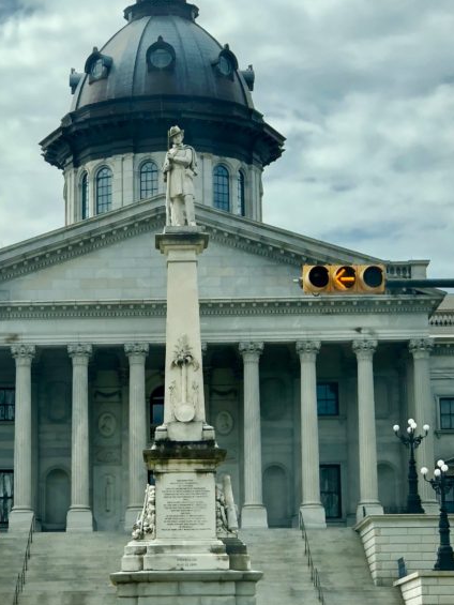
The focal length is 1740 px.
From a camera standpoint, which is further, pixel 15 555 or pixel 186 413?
pixel 15 555

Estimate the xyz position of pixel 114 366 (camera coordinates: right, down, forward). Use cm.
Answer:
(-492, 280, 7556)

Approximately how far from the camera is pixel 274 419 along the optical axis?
2976 inches

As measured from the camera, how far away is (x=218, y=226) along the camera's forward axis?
71988mm

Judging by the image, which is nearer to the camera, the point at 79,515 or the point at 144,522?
the point at 144,522

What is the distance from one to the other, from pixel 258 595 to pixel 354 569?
5.91m

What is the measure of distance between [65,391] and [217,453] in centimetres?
4163

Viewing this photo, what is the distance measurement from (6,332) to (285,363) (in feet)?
40.7

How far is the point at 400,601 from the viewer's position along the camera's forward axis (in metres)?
58.6

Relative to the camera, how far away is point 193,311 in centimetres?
3513

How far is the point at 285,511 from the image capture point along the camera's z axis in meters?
74.5

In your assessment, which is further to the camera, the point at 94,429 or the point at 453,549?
the point at 94,429

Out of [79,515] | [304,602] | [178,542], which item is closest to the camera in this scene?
[178,542]

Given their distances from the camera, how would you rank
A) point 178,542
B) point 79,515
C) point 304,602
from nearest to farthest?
point 178,542 → point 304,602 → point 79,515

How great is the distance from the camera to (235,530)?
3483 centimetres

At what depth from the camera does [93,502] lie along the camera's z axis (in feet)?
244

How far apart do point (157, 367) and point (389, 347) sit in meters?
10.1

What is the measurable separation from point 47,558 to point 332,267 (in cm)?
3929

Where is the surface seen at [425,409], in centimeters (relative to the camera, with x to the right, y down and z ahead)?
(808, 435, 7109)

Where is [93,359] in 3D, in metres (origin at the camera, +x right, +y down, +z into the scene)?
(-5.69, 2.42, 74.02)

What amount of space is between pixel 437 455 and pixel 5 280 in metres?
20.5

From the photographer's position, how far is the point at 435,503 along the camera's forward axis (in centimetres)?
7042

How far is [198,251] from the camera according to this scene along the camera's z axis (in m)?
36.0
